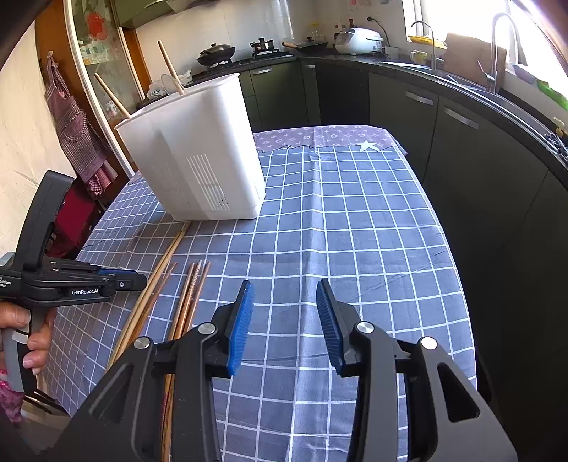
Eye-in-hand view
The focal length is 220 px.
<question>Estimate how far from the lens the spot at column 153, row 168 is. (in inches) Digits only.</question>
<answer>8.2</answer>
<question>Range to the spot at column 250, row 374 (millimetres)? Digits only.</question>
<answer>146</answer>
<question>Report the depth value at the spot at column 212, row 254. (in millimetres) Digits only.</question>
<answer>231</answer>
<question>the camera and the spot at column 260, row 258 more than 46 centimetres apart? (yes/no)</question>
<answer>no</answer>
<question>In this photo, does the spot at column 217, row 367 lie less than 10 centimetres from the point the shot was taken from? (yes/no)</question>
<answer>yes</answer>
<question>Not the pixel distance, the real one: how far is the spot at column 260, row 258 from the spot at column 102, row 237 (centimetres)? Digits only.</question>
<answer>32.5</answer>
